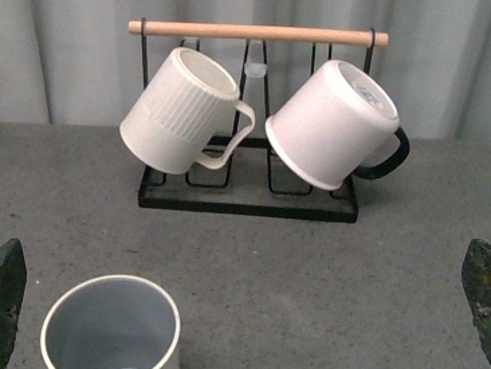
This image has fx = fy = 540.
The range from the camera to the cup at (340, 117) is 45.3 cm.
The true width of the cup at (340, 117) is 10.9 cm.
